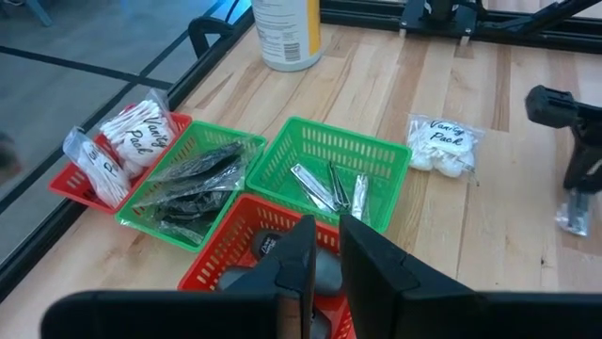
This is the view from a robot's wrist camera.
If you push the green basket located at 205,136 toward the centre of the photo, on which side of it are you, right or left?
Left.

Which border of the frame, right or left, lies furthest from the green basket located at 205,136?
Right.

